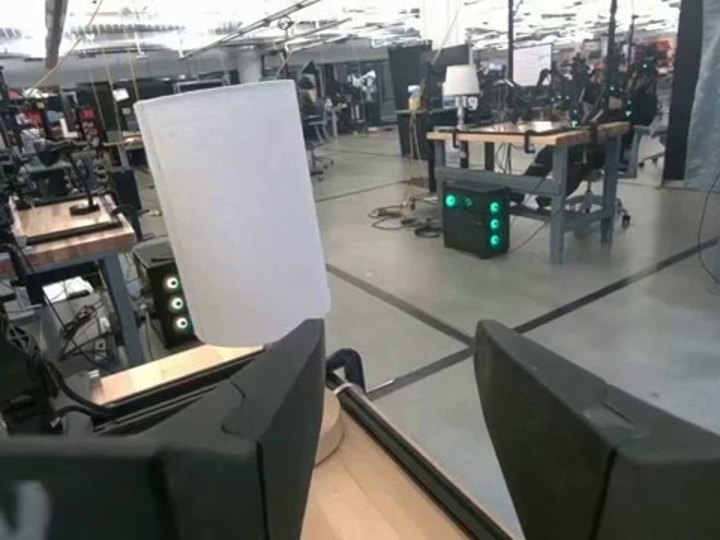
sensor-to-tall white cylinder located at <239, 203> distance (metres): 0.47
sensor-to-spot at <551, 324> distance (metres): 2.83
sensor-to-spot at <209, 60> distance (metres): 5.19
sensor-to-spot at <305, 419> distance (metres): 0.09
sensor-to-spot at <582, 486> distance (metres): 0.07
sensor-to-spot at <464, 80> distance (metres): 4.07
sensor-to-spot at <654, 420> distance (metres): 0.07
